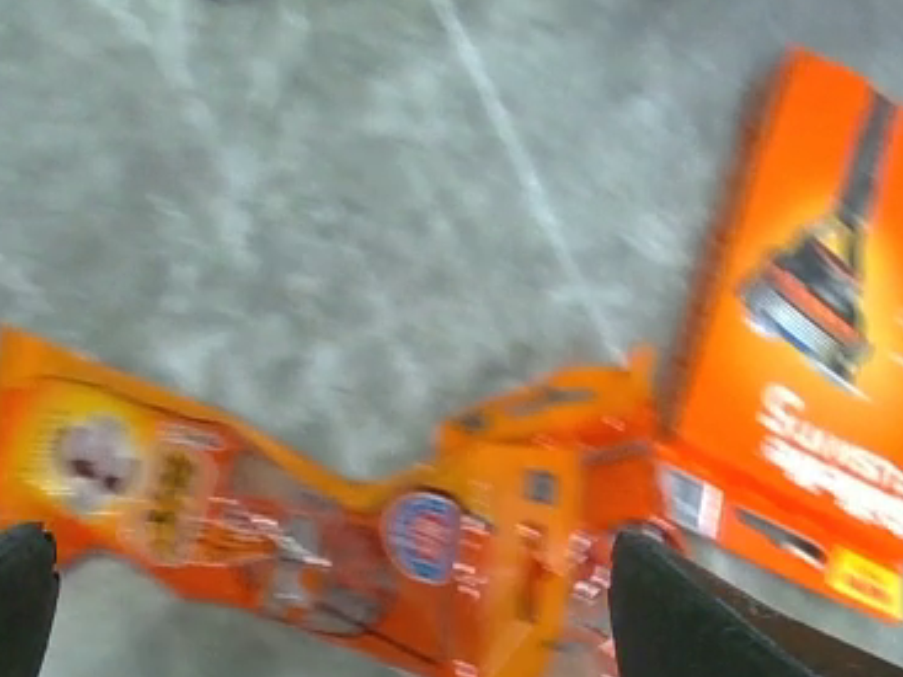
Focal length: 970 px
* **lateral move to align with the orange pack seen at 832,321:** Right by 16.8cm
* **forward gap from fingertips along the gripper's axis to the orange pack seen at 832,321:** 16.8cm
